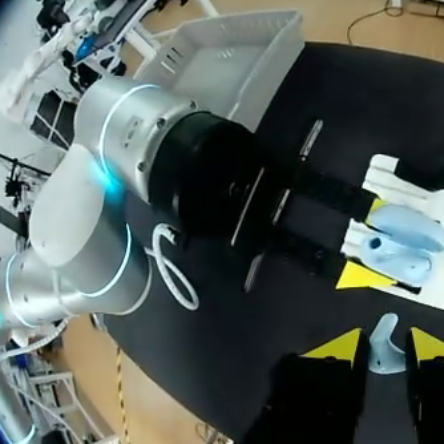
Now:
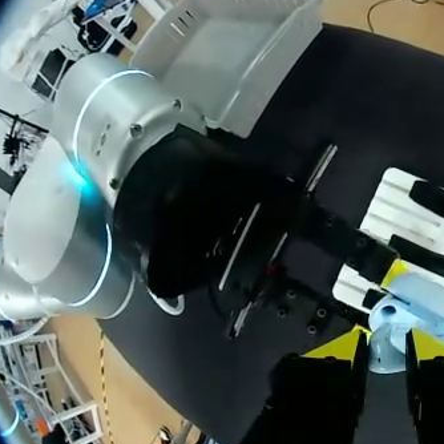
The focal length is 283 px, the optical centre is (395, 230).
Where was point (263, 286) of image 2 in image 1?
[270, 235]
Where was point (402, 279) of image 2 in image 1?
[382, 209]
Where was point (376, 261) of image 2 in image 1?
[361, 201]
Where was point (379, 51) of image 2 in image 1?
[357, 58]
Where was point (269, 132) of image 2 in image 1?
[268, 135]
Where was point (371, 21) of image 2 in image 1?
[350, 36]
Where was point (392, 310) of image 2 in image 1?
[379, 240]
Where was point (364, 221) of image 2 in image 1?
hidden
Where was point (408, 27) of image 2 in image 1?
[387, 39]
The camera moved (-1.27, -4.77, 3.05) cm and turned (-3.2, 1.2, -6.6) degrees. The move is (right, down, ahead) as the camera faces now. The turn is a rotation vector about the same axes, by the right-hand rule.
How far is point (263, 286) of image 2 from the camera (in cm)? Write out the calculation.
In image 1: (270, 235)
Lens distortion: too large to triangulate
Depth by eye ≈ 14.3 cm
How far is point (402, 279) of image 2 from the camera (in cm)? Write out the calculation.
In image 1: (382, 209)
Lens distortion: small
With the camera's turn undone = (382, 209) rotated by (3.2, -1.2, 6.6) degrees = (379, 191)
Disparity in y = 191 - 279 = -88 px
Pixels from centre = 191 - 230 = -39 px
Depth = (focal length · move down - pixels from centre · move ahead) / disparity = (283 · (-4.77) - (-39) · 3.05) / (-88) = (-1349.91 - (-118.95)) / (-88) = -1230.96 / (-88) = 14.0 cm
